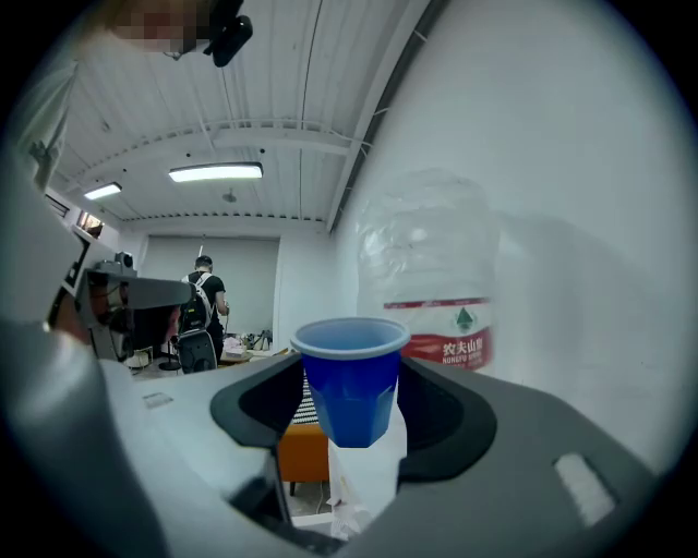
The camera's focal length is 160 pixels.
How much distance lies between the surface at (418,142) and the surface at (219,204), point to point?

~3167mm

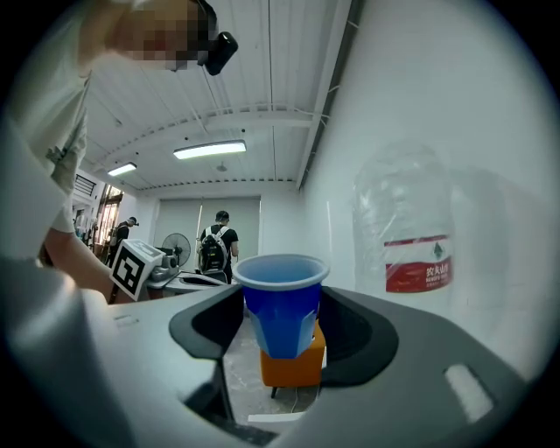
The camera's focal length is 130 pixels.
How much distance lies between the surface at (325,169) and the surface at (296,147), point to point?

~828mm

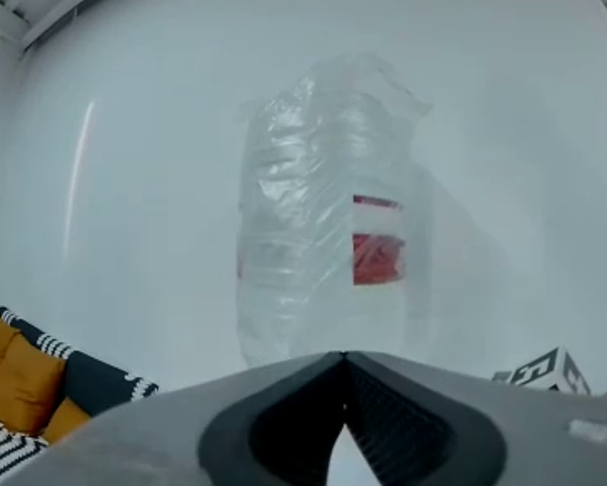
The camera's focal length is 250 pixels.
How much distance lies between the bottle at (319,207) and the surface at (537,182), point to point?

~681mm

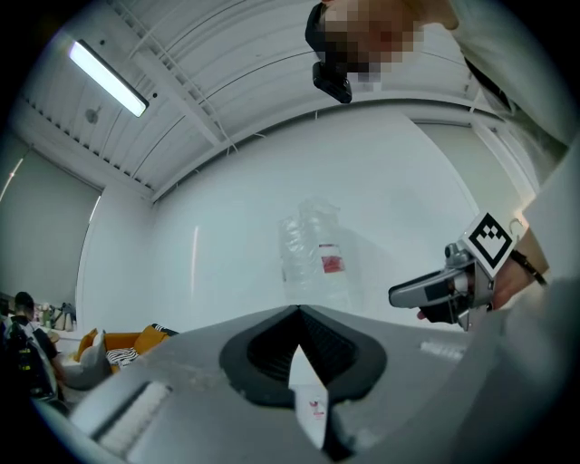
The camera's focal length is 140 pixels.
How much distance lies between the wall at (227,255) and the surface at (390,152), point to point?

~1582mm

